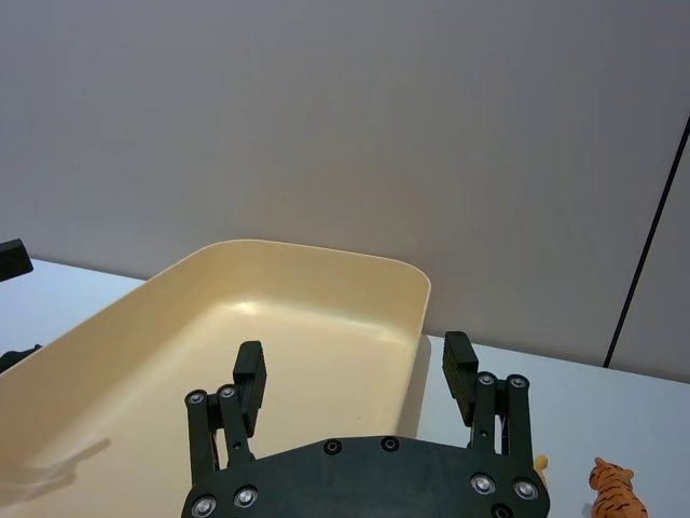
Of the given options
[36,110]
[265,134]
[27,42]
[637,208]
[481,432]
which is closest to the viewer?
[481,432]

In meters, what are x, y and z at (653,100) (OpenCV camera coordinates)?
(0.223, -0.114, 0.302)

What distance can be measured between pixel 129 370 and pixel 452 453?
33.7 cm

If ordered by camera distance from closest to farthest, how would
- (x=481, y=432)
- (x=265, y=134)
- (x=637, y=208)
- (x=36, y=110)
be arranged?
1. (x=481, y=432)
2. (x=637, y=208)
3. (x=265, y=134)
4. (x=36, y=110)

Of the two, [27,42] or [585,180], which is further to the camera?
[27,42]

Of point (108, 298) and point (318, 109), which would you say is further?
point (108, 298)

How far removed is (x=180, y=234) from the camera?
500mm

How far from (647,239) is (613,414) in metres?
0.150

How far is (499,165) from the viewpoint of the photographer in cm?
35.6

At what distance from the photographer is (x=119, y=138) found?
46.2 centimetres

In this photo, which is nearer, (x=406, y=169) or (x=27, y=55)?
(x=406, y=169)

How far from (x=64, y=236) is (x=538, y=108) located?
1.900 feet

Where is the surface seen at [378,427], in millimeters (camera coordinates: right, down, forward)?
(28, 135, 339)

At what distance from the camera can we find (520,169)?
35.3cm

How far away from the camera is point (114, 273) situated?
559 mm

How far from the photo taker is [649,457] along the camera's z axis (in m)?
0.322

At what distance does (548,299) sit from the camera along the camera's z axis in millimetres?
396

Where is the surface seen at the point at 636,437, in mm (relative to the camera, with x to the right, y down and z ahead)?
(235, 143, 338)

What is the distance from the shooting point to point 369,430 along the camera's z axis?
338 mm

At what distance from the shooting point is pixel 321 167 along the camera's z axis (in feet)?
1.334

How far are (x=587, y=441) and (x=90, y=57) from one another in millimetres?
578

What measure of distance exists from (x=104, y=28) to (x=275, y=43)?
18.2cm

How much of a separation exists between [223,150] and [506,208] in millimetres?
279
